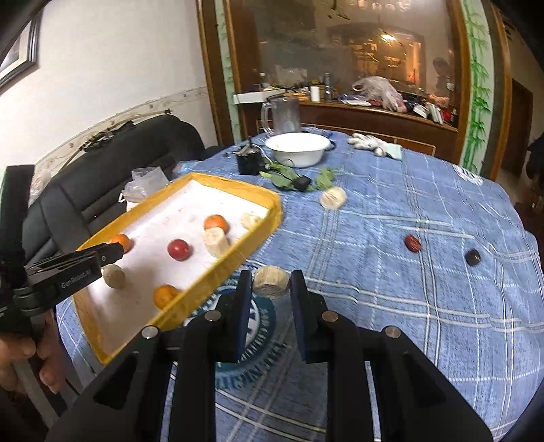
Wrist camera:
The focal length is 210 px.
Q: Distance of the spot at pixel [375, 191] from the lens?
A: 14.0 inches
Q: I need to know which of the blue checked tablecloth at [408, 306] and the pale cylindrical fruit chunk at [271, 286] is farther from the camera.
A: the blue checked tablecloth
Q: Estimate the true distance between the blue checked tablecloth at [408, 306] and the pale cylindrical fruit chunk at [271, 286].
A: 7.2 inches
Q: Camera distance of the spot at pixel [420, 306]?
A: 7.1 inches
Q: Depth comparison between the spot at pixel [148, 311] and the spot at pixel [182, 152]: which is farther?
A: the spot at pixel [182, 152]
